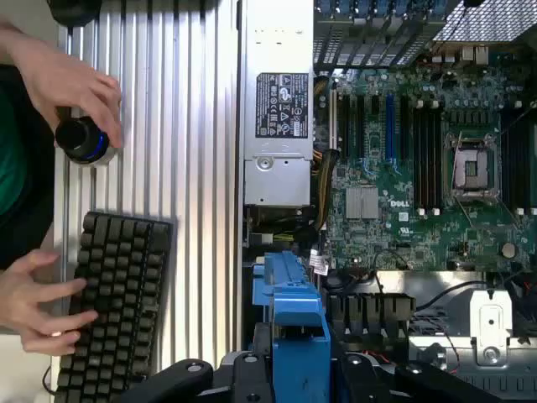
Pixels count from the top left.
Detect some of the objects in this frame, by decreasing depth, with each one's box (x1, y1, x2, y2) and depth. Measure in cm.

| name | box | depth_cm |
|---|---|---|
| green computer motherboard | [315, 63, 537, 271] | 45.3 |
| black keyboard | [55, 212, 171, 403] | 44.5 |

